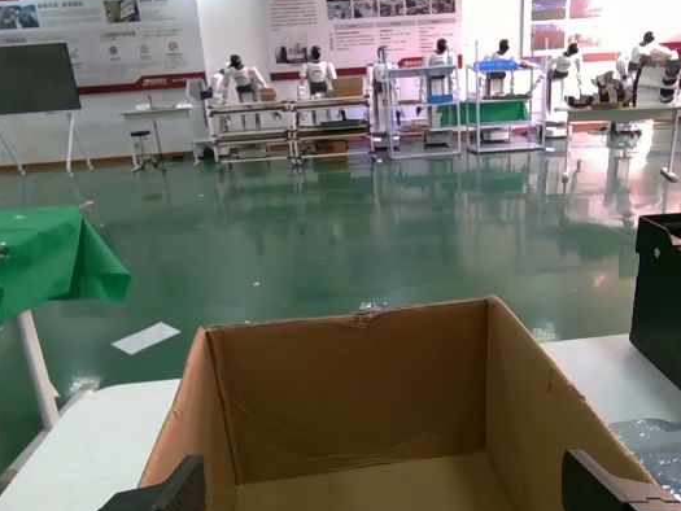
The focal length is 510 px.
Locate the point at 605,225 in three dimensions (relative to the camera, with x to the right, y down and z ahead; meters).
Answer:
(1.972, -0.227, 3.684)

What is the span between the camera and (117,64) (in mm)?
6732

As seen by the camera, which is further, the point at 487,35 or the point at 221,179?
the point at 487,35

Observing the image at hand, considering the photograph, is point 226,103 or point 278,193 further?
point 226,103

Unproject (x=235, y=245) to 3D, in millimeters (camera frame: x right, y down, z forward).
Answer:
(-772, -72, 3812)

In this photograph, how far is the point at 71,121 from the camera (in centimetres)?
676.3

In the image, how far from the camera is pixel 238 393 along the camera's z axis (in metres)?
0.438

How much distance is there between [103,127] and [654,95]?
21.308 ft

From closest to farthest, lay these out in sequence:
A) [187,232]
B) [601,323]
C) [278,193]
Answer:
1. [601,323]
2. [187,232]
3. [278,193]

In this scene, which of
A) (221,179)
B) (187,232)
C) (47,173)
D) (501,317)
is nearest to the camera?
(501,317)

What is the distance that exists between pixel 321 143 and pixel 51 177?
347.5cm

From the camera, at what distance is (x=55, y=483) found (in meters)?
0.488

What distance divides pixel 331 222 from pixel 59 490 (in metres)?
3.796

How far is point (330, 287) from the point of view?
9.899 feet

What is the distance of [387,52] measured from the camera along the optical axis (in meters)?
7.052

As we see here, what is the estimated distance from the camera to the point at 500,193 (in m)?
4.726

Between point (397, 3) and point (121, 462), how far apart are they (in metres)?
7.403

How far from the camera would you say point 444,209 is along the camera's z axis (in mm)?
4343

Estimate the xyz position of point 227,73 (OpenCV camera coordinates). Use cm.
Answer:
(-143.7, -233.0, 655.6)

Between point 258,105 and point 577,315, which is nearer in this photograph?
point 577,315

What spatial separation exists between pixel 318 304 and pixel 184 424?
2497 millimetres

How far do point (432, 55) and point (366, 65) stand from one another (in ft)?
3.189

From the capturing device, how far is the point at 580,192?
4571 mm
